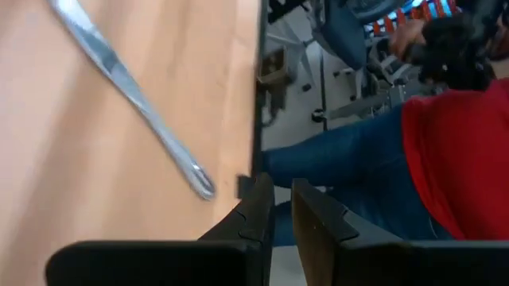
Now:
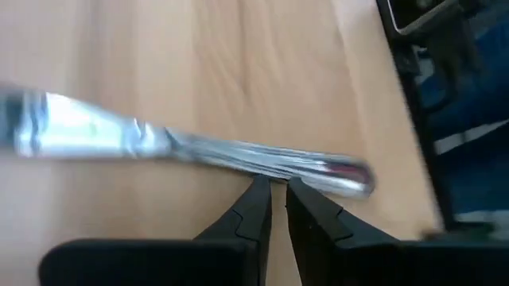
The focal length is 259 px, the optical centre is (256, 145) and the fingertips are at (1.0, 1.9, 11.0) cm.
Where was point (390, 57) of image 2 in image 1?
[253, 91]
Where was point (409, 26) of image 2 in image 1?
[263, 77]
